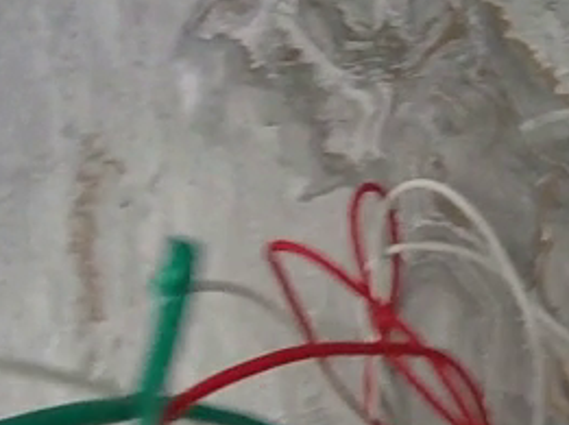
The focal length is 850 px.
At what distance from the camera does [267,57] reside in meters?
0.256

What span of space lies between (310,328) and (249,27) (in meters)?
0.109

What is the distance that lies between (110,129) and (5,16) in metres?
0.105

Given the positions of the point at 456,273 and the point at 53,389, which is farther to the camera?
the point at 53,389

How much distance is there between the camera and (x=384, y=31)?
0.768 feet

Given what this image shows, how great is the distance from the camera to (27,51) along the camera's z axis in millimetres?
332

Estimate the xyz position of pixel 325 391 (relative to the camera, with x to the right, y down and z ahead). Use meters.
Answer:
(0.009, 0.039, 0.186)

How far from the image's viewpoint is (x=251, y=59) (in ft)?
0.850

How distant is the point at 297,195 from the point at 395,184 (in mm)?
28

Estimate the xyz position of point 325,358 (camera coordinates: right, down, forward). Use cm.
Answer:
(1.0, 3.3, 18.9)

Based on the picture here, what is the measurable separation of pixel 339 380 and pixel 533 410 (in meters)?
0.046

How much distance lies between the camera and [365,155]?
21.5 centimetres

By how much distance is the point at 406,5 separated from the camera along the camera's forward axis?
23.5cm

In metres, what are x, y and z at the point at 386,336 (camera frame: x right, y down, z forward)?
(0.023, 0.027, 0.184)

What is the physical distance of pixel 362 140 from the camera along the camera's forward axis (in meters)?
0.218

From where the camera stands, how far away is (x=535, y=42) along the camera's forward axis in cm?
20.4

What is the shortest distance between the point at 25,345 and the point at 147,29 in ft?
0.368

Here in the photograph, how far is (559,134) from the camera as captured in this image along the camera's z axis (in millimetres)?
186

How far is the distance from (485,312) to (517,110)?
5.2 cm
